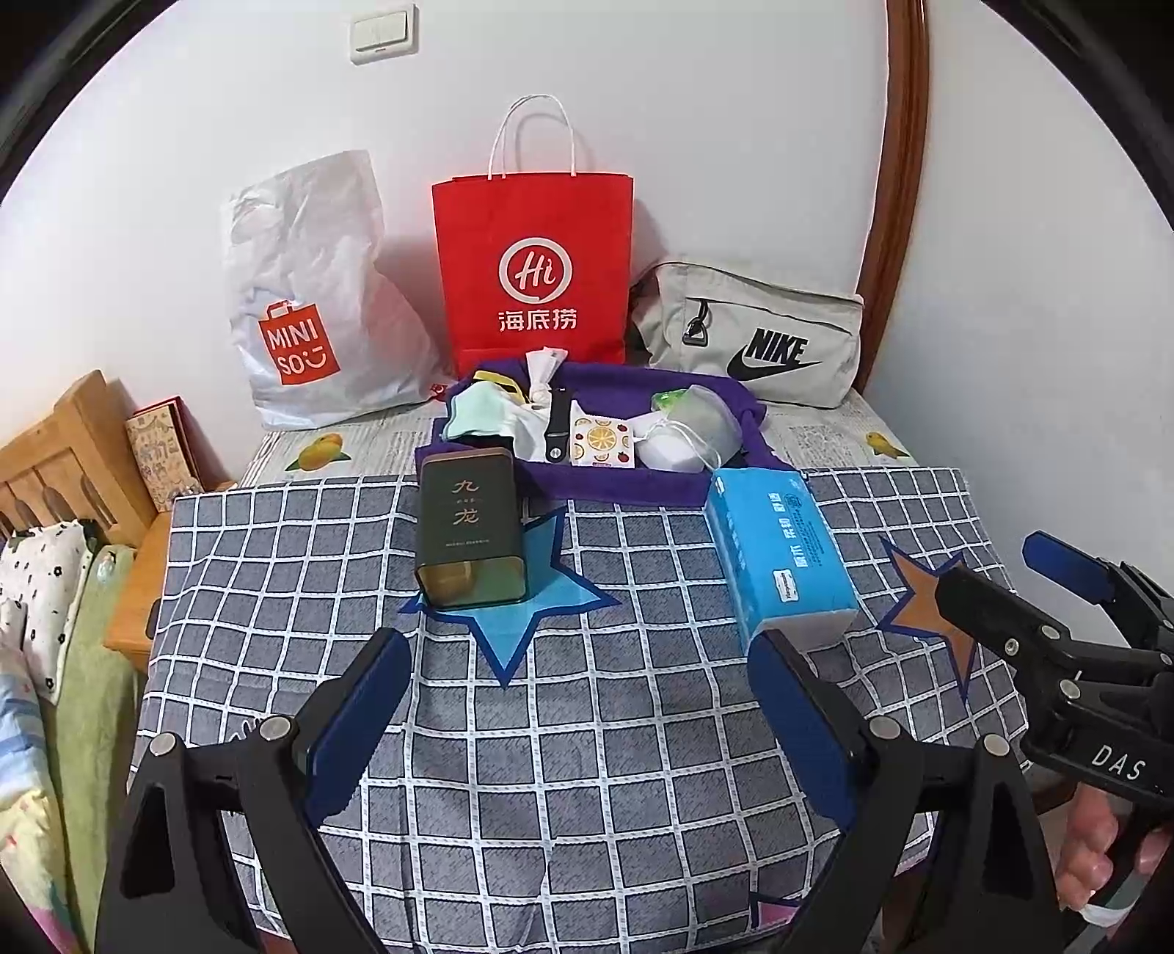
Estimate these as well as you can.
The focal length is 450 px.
Before I do anything, I need to know how wide the dark green tin seen at (470, 529) is. (in centimetres) 8.0
nearer the camera? the grey Nike pouch seen at (756, 338) or the small fruit-print packet seen at (602, 441) small fruit-print packet
Is the red paper bag seen at (533, 272) or the blue tissue pack seen at (782, 555) the nearer one? blue tissue pack
Tell me how far into the scene the dark green tin seen at (470, 529) sits, measured from the camera. (in centimetres) 31.9
Tell which is farther away: the purple cloth tray seen at (624, 489) or the checked cloth seen at (588, 734). purple cloth tray
What is the distance between the camera and the white plastic bag seen at (316, 294), in centimetres? 36.8
